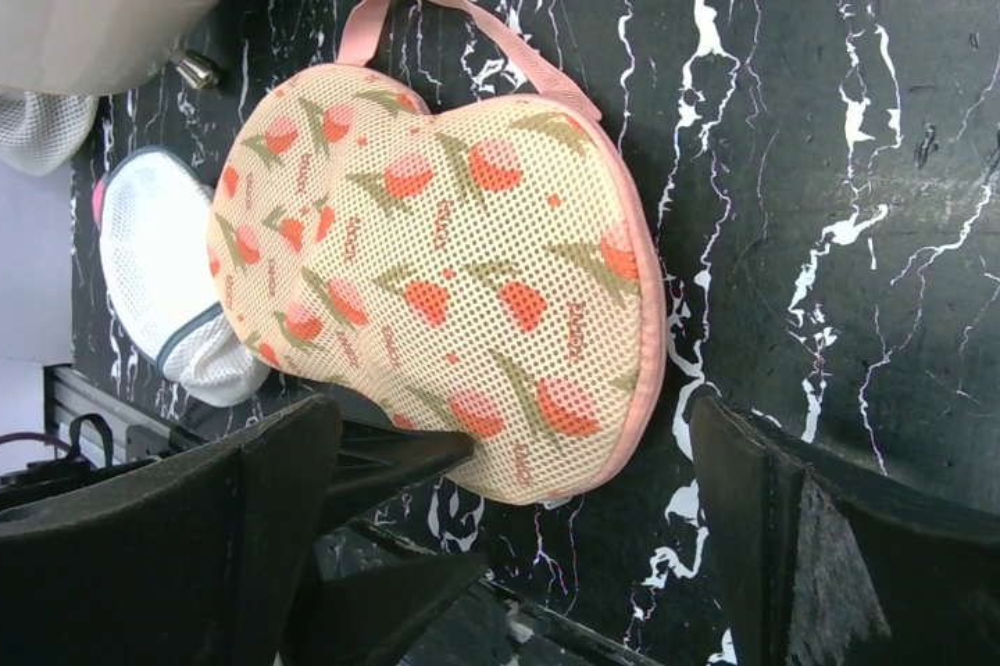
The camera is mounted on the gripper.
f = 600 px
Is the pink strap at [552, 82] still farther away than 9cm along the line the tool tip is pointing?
Yes.
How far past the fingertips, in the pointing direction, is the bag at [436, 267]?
10.6cm.
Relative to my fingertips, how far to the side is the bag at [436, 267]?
Left 3.6cm.
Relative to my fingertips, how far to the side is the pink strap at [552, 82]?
Right 1.4cm.
